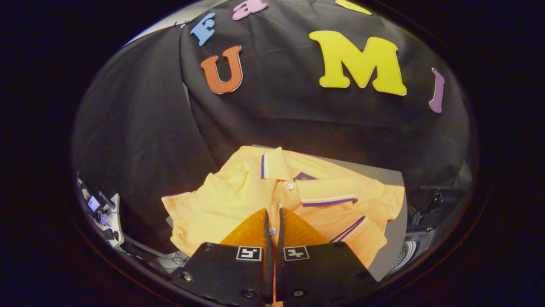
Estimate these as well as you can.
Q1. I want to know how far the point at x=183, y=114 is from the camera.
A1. Depth: 0.727 m.

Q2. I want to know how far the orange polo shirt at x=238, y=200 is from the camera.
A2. Depth: 0.189 m.

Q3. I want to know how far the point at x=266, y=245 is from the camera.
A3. Depth: 0.076 m.

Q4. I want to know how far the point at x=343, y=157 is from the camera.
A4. Depth: 0.639 m.

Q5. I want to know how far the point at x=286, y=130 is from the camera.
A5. Depth: 0.681 m.

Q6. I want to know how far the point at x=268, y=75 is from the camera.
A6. Depth: 0.518 m.

